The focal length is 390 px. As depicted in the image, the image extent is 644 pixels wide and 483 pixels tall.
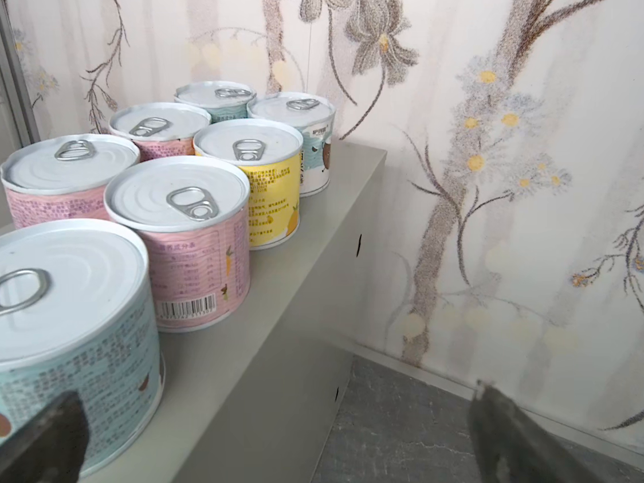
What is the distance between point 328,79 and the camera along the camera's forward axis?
51.2 cm

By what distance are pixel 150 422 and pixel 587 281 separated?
0.547 m

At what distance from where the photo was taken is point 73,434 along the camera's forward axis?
91 millimetres

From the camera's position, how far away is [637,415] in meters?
0.603

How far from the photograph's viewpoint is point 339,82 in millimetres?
509

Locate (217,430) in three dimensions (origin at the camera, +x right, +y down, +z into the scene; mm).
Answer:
(-47, 77, 177)

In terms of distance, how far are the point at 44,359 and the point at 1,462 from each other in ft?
0.163

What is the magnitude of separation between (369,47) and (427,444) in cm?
48.9

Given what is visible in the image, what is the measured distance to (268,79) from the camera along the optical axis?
1.764 ft

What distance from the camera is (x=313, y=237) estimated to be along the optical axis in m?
0.280

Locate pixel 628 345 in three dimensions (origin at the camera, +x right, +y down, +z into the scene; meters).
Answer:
(0.382, 0.118, 0.562)

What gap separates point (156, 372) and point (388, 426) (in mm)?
475

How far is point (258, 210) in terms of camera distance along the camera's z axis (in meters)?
0.247

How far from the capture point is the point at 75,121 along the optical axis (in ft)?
2.271

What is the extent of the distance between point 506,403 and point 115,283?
5.00 inches

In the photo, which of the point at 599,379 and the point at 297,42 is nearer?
the point at 297,42

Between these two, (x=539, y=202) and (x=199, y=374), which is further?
(x=539, y=202)

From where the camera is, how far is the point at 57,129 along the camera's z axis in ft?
2.348

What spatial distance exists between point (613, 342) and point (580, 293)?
77 mm

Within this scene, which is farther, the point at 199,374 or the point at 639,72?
the point at 639,72

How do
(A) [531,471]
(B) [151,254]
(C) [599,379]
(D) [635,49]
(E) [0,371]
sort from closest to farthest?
(A) [531,471]
(E) [0,371]
(B) [151,254]
(D) [635,49]
(C) [599,379]

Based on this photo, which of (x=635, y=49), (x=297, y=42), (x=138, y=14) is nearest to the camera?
(x=635, y=49)

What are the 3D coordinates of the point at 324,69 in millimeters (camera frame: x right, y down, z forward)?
(1, -219, 507)
